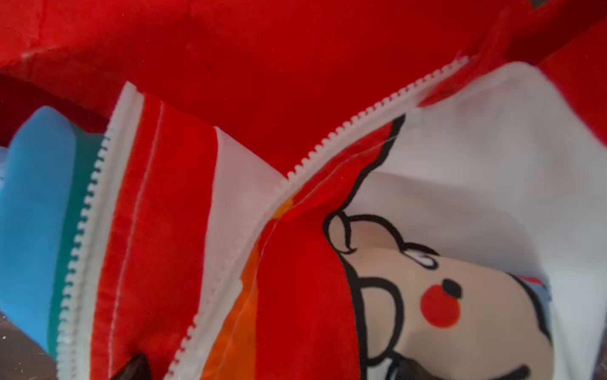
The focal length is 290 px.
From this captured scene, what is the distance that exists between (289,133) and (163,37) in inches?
2.74

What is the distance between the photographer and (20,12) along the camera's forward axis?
0.420 ft

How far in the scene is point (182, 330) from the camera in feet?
0.28

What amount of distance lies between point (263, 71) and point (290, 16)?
23 millimetres

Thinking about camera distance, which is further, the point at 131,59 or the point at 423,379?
the point at 131,59

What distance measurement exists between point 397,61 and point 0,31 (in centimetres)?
19.1

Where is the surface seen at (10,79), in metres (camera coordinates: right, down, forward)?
(-0.158, -0.056, 0.140)

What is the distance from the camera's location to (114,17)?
0.408 feet

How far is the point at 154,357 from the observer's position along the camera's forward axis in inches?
3.18

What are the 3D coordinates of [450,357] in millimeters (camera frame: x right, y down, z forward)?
(46, 49, 94)

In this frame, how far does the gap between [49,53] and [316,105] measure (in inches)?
5.28

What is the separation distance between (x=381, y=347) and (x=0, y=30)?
0.21m

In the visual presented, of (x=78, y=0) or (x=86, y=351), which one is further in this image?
(x=78, y=0)

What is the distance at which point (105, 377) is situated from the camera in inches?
3.02

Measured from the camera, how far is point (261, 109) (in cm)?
13.7

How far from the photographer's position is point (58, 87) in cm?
13.6

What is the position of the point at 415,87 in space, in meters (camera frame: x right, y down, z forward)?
(0.044, -0.038, 0.125)

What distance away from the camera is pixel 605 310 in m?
0.13

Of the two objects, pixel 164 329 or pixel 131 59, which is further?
pixel 131 59

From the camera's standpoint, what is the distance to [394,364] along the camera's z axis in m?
0.09

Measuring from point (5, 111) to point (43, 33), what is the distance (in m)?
0.06
